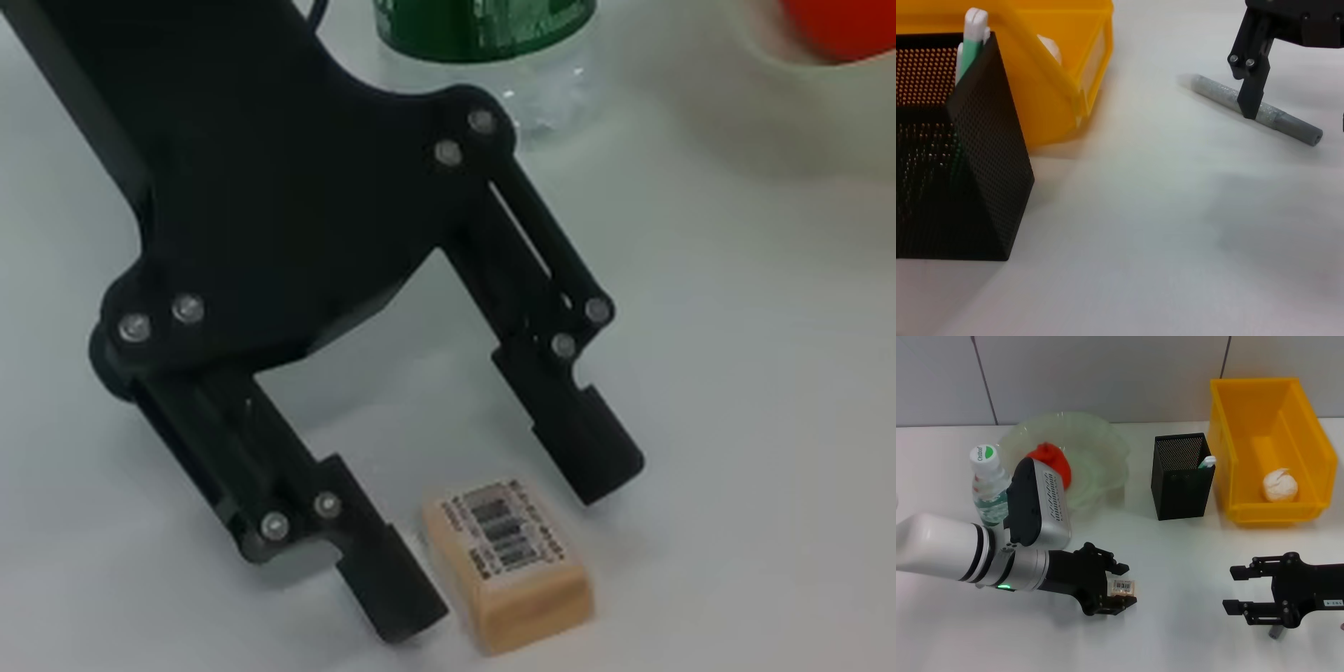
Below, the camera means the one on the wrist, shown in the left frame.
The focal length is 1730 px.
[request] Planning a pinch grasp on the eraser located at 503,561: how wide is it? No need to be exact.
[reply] In reality, the eraser located at 503,561 is 22 mm wide.
